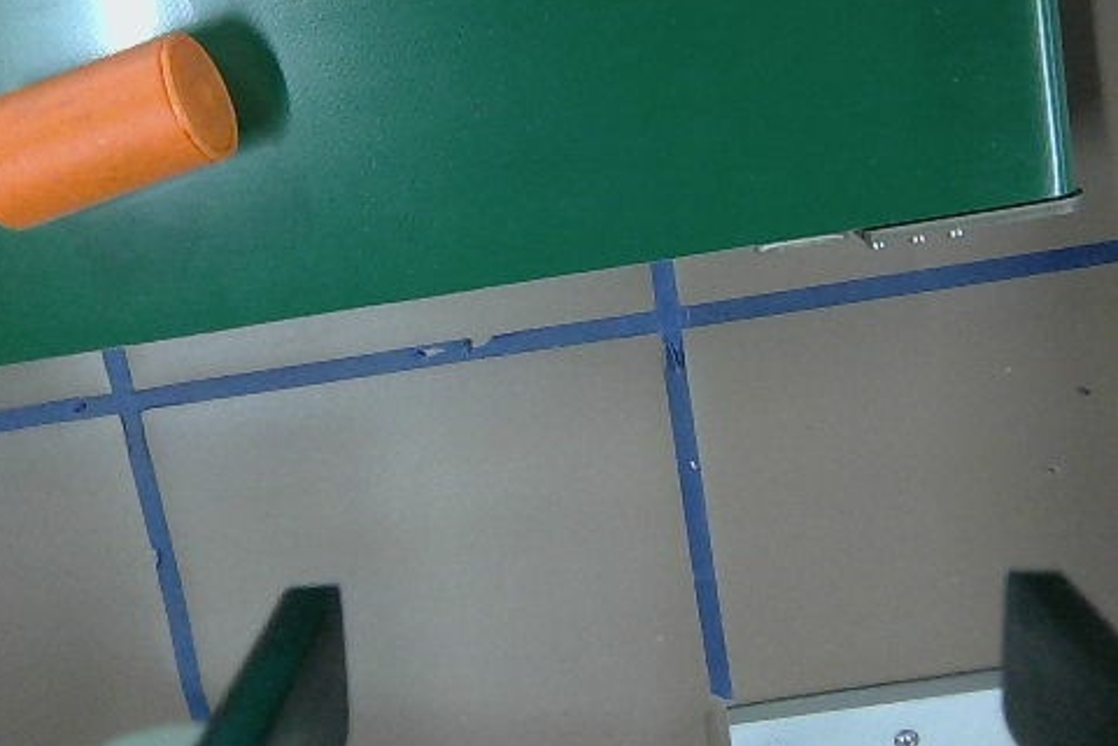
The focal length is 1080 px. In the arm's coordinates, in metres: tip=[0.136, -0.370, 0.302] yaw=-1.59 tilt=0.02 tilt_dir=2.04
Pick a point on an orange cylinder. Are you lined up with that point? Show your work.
Orange cylinder: at (57, 148)
Where the gripper would land: (632, 258)
Error right in the picture ≈ -0.193 m
Error up in the picture ≈ 0.058 m
Picture right, in the arm's axes = (cos(yaw), sin(yaw)) = (cos(-1.59), sin(-1.59)) = (-0.019, -1.000)
Picture up, in the arm's axes = (-sin(yaw), cos(yaw)) = (1.000, -0.019)
Move = error right × picture right + error up × picture up = -0.193 × (-0.019, -1.000) + 0.058 × (1.000, -0.019) = (0.062, 0.192) m
Goal = tip + move = (0.136, -0.370) + (0.062, 0.192) = (0.198, -0.178) m
Length of the move = √(0.062² + 0.192²) = 0.202 m
Lined up (within 0.02 m)? 0.202 ≥ 0.02, so no
